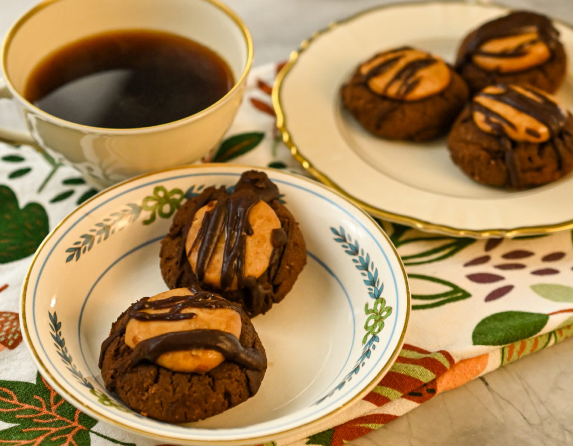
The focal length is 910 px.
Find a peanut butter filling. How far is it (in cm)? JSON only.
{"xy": [183, 324], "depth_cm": 30.0}
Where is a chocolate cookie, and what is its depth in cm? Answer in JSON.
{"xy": [183, 356], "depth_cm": 29.5}
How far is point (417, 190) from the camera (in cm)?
39.7
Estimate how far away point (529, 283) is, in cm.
37.1
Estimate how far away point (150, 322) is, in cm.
30.4
